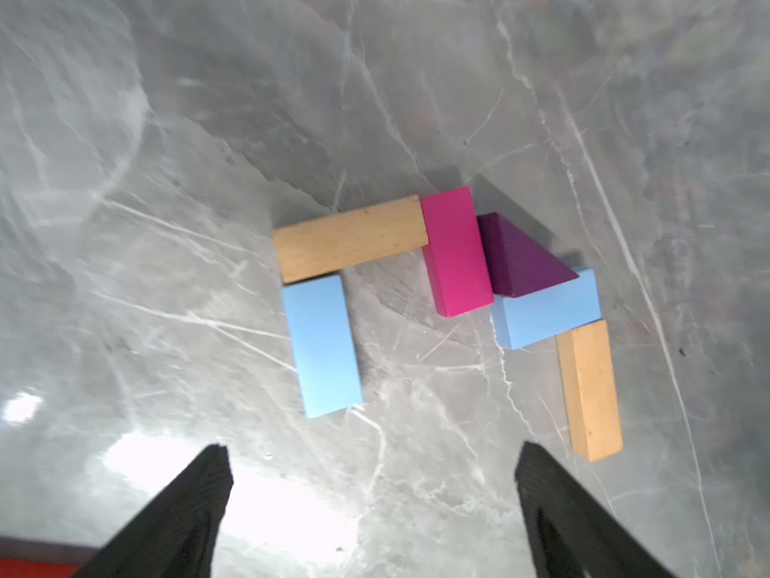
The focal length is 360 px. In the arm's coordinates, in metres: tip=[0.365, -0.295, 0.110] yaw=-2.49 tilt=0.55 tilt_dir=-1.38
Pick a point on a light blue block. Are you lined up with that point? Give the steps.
Light blue block: pixel (312, 299)
Going straight down, the gripper lands at: (337, 371)
Error right in the image ~ -0.012 m
Error up in the image ~ 0.033 m
Image right, in the arm's axes = (cos(yaw), sin(yaw)) = (cos(-2.49), sin(-2.49)) = (-0.795, -0.606)
Image up, in the arm's axes = (-sin(yaw), cos(yaw)) = (0.606, -0.795)
Move = error right * image right + error up * image up = -0.012 * (-0.795, -0.606) + 0.033 * (0.606, -0.795) = (0.030, -0.019) m
Goal = tip + move = (0.365, -0.295) + (0.030, -0.019) = (0.395, -0.314) m
Distance to move = sqrt(0.030**2 + (-0.019)**2) = 0.036 m
Lined up (within 0.02 m)? 0.036 >= 0.02, so no
